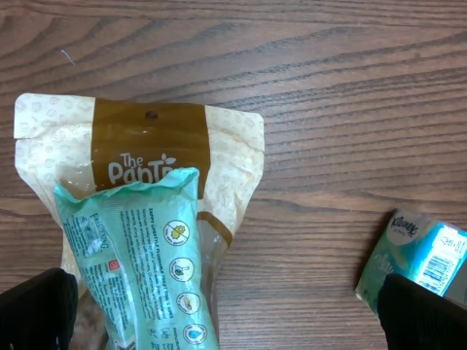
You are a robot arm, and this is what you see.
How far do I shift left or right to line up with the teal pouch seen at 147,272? left by 1.5 inches
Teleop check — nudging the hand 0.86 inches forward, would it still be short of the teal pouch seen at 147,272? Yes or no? yes
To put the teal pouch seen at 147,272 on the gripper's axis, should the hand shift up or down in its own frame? down
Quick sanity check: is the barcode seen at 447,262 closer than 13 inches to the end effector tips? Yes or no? yes
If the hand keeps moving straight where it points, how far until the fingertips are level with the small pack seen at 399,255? around 3.7 inches
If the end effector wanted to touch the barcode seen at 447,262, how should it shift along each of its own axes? right by 5.3 inches, down by 2.3 inches, forward by 3.1 inches
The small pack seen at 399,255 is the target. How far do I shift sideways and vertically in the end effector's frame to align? right by 4.6 inches, down by 2.6 inches
